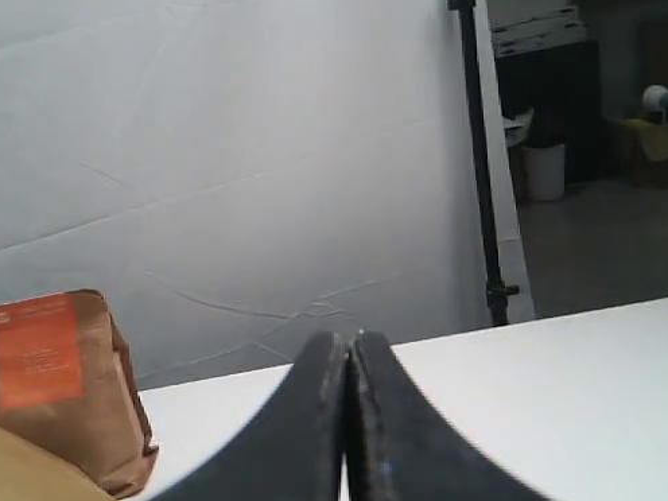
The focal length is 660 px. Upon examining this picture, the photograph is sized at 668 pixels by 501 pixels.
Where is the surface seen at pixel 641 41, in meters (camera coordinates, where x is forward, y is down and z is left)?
(3.013, -0.954, -1.400)

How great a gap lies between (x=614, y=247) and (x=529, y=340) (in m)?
2.00

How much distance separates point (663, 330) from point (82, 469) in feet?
1.72

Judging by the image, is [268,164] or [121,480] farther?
[268,164]

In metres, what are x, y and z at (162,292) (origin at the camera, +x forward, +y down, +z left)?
(0.950, 0.060, 0.244)

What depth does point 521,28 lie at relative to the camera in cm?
315.6

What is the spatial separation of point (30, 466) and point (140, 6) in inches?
23.26

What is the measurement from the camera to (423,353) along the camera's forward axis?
0.67 m

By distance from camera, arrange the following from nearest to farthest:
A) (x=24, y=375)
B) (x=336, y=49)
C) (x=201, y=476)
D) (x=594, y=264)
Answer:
(x=201, y=476)
(x=24, y=375)
(x=336, y=49)
(x=594, y=264)

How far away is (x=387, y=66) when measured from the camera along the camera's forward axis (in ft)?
2.79

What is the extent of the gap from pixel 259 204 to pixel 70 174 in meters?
0.26

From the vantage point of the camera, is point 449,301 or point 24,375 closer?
point 24,375

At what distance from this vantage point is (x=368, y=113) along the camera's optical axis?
0.87 m

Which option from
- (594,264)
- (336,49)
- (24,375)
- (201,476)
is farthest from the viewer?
(594,264)

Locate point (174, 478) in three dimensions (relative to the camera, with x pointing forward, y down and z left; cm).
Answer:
(55.5, 18.7, 13.1)

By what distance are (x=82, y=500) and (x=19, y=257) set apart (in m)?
0.57

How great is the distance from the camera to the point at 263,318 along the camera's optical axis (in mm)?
959

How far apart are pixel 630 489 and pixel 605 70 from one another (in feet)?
9.87

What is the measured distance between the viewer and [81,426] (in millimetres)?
526

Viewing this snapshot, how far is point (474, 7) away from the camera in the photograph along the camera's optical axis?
32.37 inches

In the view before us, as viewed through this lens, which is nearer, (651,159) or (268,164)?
(268,164)

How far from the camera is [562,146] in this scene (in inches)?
120.37

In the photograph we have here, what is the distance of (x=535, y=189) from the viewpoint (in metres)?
3.12
